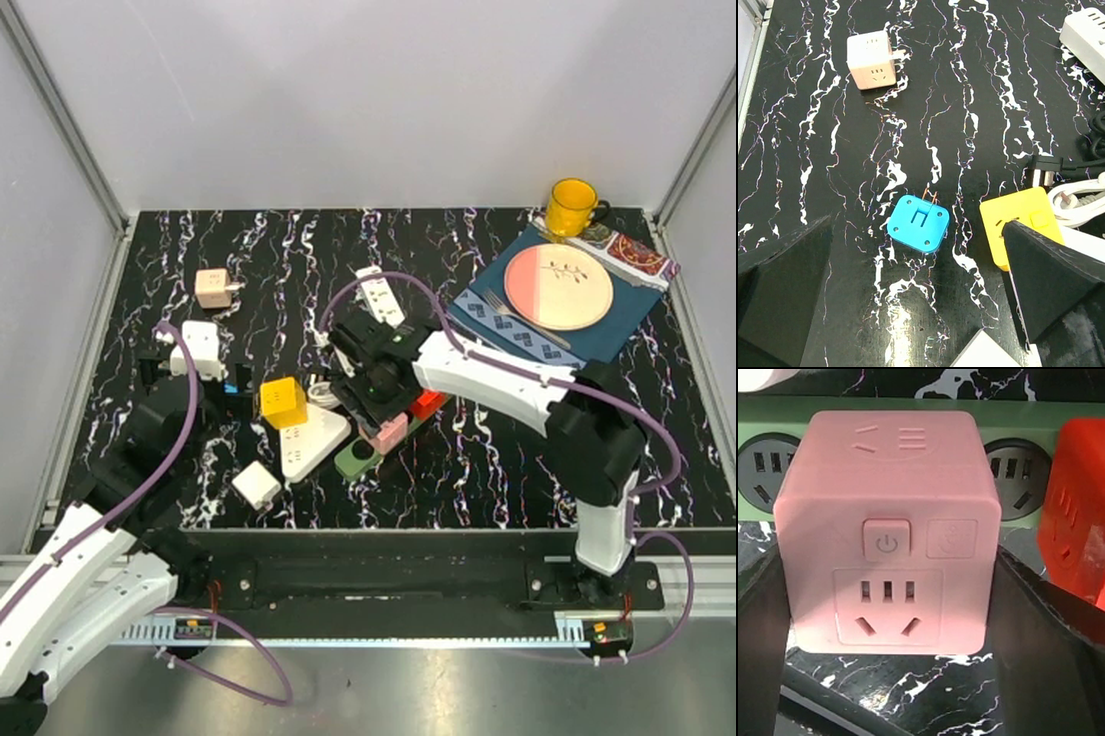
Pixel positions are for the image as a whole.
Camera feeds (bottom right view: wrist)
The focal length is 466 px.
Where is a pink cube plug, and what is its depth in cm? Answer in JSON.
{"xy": [887, 532], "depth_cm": 11.9}
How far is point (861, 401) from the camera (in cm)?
19.3
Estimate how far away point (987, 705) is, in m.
0.306
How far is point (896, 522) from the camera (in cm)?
11.8
